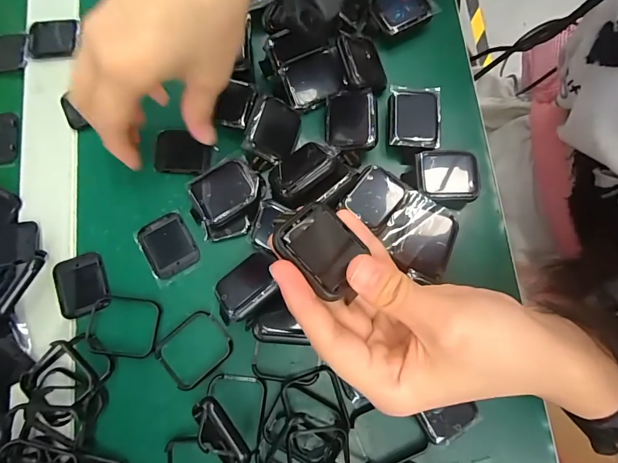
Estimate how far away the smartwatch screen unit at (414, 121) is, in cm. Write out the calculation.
Edge pixels: (414, 89), (414, 147)
Actual span ≈ 4.1 cm
Apparent span = 147 − 89 = 58 px
Focal length ≈ 370 px
Distance = focal length × actual span ÷ apparent span = 370 × 4.1 ÷ 58 = 26.2 cm
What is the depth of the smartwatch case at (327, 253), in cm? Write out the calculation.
Edge pixels: (279, 223), (353, 298)
Actual span ≈ 5.0 cm
Apparent span = √((353 − 279)² + (298 − 223)²) = 105 px
Distance = focal length × actual span ÷ apparent span = 370 × 5.0 ÷ 105 = 17.6 cm
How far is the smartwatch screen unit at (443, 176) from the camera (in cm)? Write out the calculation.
Edge pixels: (416, 175), (478, 175)
Actual span ≈ 4.3 cm
Apparent span = 478 − 416 = 62 px
Distance = focal length × actual span ÷ apparent span = 370 × 4.3 ÷ 62 = 25.7 cm
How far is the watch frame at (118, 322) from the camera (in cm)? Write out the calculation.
Edge pixels: (86, 328), (159, 327)
Actual span ≈ 4.7 cm
Apparent span = √((159 − 86)² + (328 − 327)²) = 73 px
Distance = focal length × actual span ÷ apparent span = 370 × 4.7 ÷ 73 = 23.8 cm
